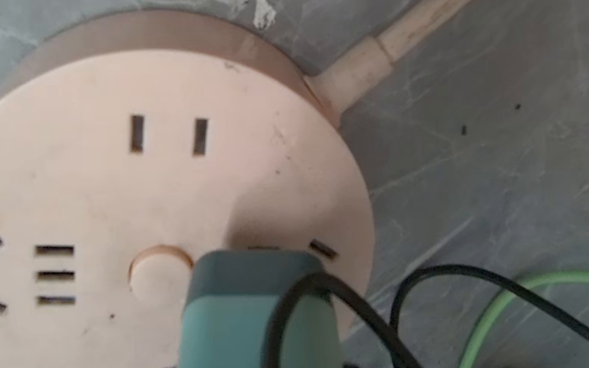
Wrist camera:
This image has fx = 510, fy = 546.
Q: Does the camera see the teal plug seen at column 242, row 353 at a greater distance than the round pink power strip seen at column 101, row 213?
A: No.
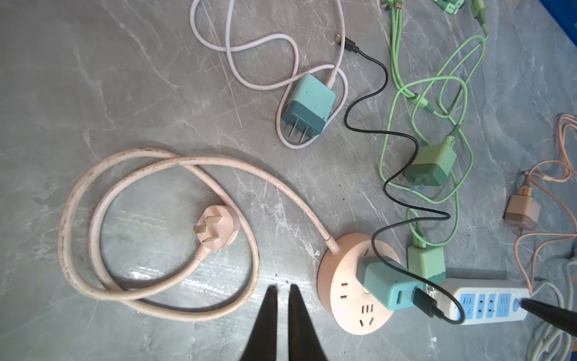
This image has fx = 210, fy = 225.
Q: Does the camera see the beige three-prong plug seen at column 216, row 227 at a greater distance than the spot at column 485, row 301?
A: No.
